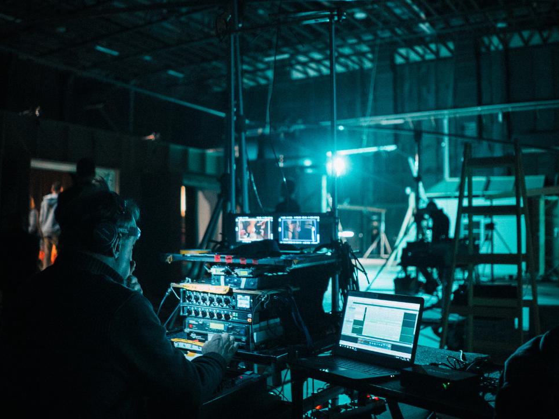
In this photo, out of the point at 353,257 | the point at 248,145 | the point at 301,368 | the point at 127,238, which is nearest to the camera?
the point at 127,238

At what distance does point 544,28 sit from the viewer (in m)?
12.2

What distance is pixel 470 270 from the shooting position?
3.30 m

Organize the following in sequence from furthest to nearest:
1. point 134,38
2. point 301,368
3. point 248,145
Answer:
point 134,38 > point 248,145 > point 301,368

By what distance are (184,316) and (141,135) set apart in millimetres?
11220

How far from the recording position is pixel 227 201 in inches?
136

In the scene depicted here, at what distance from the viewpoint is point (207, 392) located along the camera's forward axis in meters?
1.51

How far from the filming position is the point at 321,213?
9.84ft

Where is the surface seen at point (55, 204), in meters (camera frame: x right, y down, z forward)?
(-3.76, -0.08, 7.82)

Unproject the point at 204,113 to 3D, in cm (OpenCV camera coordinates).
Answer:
(-243, -309, 1512)

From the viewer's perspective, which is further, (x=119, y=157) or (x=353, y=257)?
(x=119, y=157)

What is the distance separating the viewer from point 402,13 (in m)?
11.2

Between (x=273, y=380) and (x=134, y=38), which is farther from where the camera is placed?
(x=134, y=38)

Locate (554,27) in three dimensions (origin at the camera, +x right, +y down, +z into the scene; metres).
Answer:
(6.96, -4.62, 12.37)

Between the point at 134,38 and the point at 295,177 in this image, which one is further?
the point at 295,177

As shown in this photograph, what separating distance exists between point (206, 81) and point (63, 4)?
5.43 metres

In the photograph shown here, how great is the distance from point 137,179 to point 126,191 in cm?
41

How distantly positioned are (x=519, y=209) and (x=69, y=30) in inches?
381

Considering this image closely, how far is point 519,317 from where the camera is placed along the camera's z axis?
3187 mm

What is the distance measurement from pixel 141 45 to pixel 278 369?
35.1 feet

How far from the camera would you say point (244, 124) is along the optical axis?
347 cm

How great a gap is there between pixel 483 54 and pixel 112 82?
9.91m

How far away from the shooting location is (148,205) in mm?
7996
